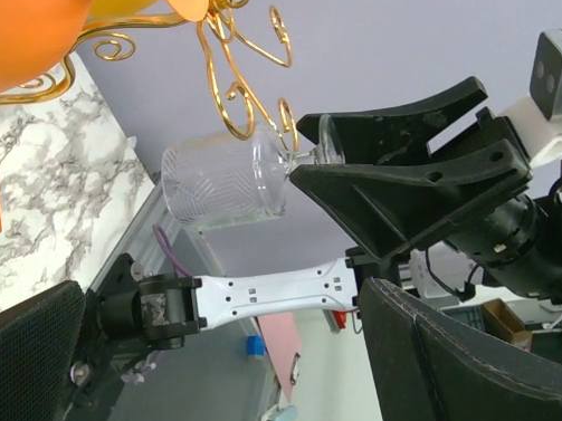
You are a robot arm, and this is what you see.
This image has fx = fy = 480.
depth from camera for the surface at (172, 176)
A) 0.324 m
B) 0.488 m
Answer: A) 0.324 m
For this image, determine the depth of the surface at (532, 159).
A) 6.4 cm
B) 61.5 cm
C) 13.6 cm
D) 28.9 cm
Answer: D) 28.9 cm
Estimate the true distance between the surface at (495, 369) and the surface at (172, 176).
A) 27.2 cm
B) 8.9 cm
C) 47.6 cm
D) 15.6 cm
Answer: A) 27.2 cm
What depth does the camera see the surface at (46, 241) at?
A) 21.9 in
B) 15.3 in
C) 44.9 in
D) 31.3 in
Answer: A) 21.9 in
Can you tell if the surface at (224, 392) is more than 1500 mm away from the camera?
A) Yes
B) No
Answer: B) No
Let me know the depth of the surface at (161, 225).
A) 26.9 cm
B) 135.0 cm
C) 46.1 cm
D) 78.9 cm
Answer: D) 78.9 cm
